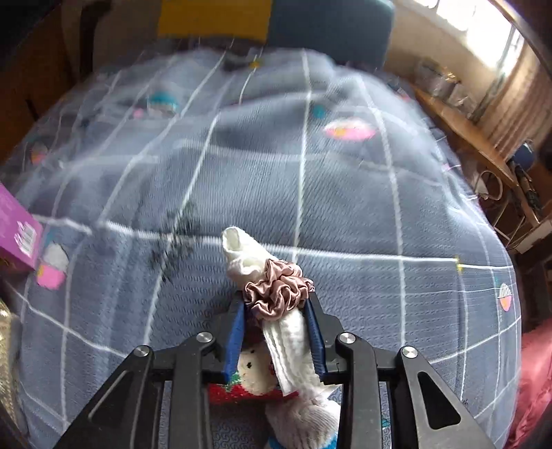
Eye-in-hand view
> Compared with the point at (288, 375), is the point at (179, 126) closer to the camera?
No
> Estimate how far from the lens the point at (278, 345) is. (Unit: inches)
The point at (278, 345) lies at roughly 4.0 in from the camera.
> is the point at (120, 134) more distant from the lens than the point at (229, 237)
Yes
